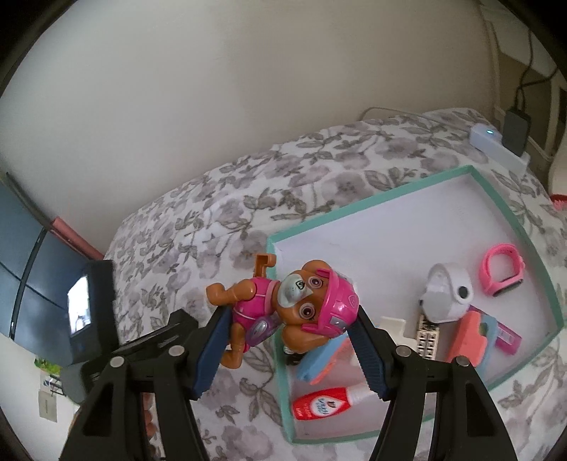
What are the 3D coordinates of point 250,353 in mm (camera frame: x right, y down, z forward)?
(-43, 119, 229)

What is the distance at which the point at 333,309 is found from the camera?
0.091 metres

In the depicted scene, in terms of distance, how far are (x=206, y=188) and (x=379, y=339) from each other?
1.679 feet

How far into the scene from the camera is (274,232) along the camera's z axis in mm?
300

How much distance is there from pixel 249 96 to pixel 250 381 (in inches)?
20.40

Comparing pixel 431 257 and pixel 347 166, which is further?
pixel 347 166

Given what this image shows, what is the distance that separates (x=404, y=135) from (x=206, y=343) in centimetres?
41.0

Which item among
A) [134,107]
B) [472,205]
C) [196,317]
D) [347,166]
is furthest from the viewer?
[134,107]

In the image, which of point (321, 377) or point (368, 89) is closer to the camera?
point (321, 377)

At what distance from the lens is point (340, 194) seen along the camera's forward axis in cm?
29.6

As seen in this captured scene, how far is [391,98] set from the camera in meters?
0.344

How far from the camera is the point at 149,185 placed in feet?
2.079

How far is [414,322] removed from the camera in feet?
0.564

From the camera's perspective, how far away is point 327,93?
366 mm

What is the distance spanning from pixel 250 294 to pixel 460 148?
380 millimetres

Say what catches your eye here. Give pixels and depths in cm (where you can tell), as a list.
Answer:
- red tube [326, 403]: 15.1 cm
- white power strip [496, 144]
- pink watch band [501, 273]
- teal-edged white box [383, 195]: 23.1 cm

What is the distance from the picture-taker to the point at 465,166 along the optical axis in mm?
194

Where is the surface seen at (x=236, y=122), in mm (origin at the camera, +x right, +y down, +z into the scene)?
(-120, -302, 444)
